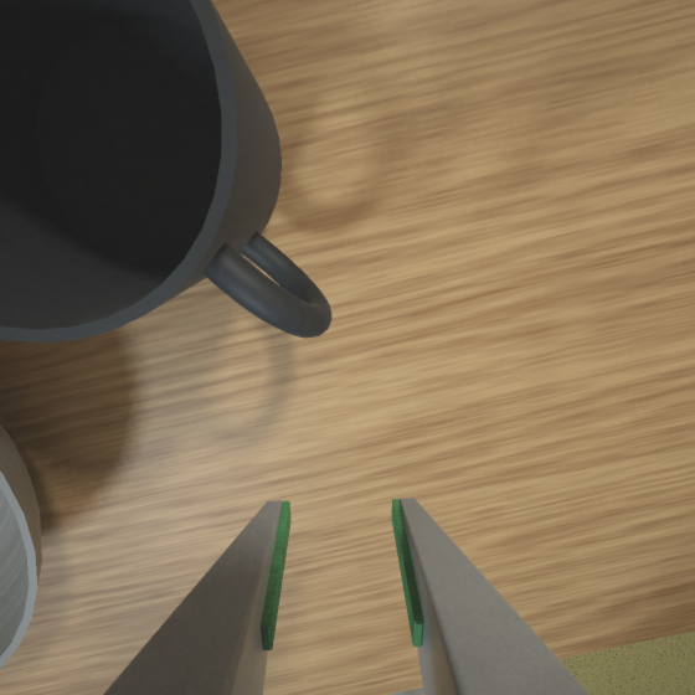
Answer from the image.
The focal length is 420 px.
1. depth of the mug at pixel (x=134, y=170)
Roughly is fine.
Around 16 cm.
2. When you look at this picture and think about how far things are from the camera, which would you say is nearer, the spot at pixel (x=335, y=603) or the spot at pixel (x=540, y=343)?
Pretty sure it's the spot at pixel (x=540, y=343).
3. Which is closer: the spot at pixel (x=331, y=528), the spot at pixel (x=96, y=86)?
The nearer one is the spot at pixel (x=96, y=86).
4. Please give distance of the spot at pixel (x=540, y=343) from the mug at pixel (x=134, y=170). Roughly is fine.
Close to 18 cm.
5. Along the viewing direction, how far away is the spot at pixel (x=134, y=132)? Roughly is fine.
The spot at pixel (x=134, y=132) sits about 16 cm away.
6. Work out how far the spot at pixel (x=689, y=88) is from the camera's viewpoint. Roughly is fine.
The spot at pixel (x=689, y=88) sits about 16 cm away.
7. So how far is the spot at pixel (x=331, y=528) from the spot at pixel (x=96, y=86)? Roughly is fine.
It's about 21 cm.
